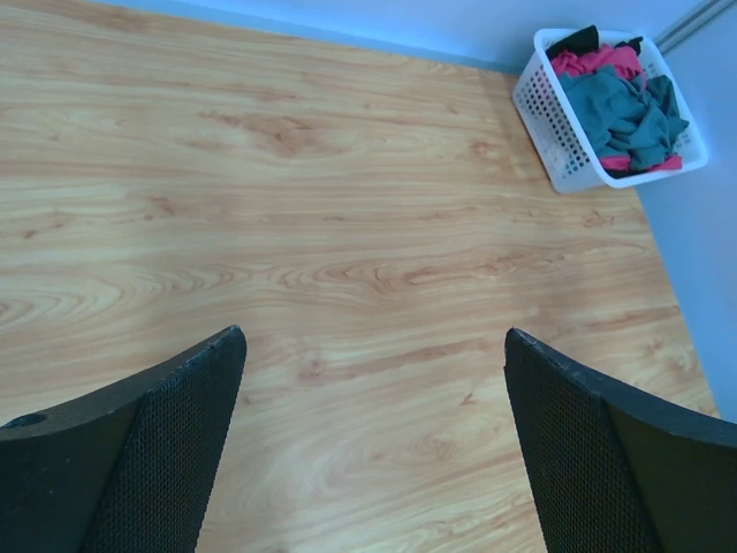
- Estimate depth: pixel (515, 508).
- 52.5 cm
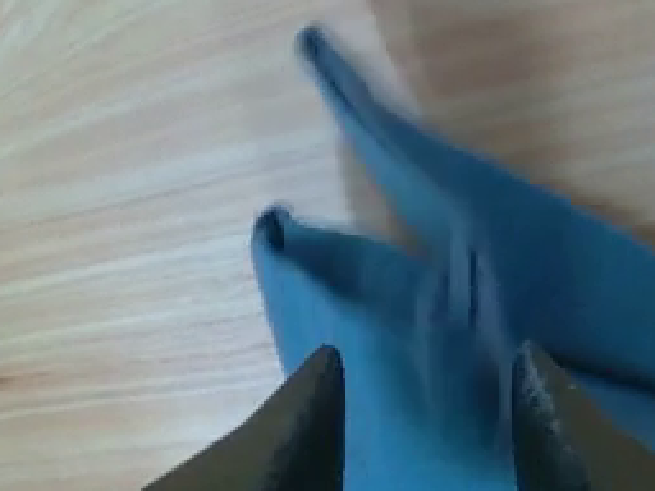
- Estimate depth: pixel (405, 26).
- 22.8 cm
